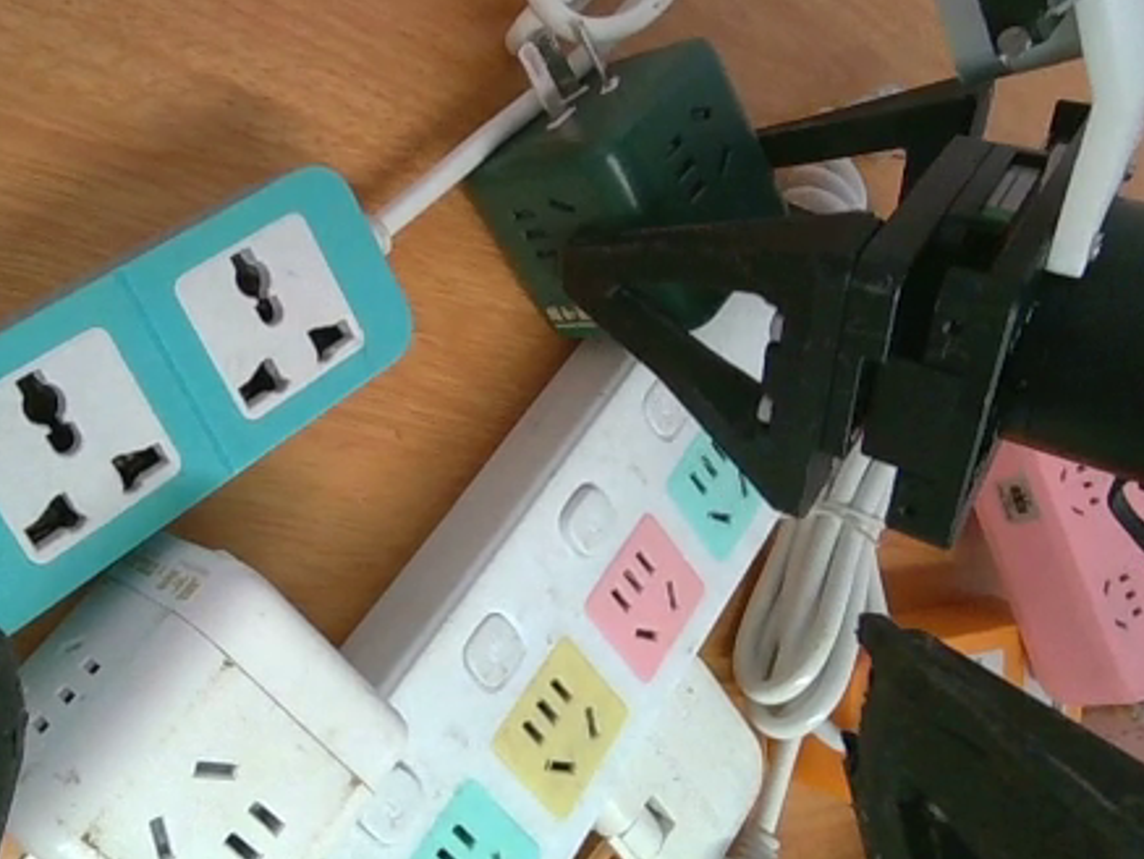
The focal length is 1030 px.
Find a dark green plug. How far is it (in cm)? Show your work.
Location: (661, 147)
Endpoints: (509, 259), (741, 111)
Apparent span = √((741 − 509)² + (259 − 111)²) = 275 px
Real span ≈ 7.1 cm
Depth = focal length × real span ÷ apparent span = 1030 × 7.1 ÷ 275 = 26.6 cm
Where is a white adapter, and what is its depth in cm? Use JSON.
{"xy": [208, 747], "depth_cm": 17.6}
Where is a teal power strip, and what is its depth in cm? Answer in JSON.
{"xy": [9, 472], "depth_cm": 18.5}
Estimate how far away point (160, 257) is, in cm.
20.3
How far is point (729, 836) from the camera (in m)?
0.308
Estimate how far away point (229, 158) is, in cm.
24.5
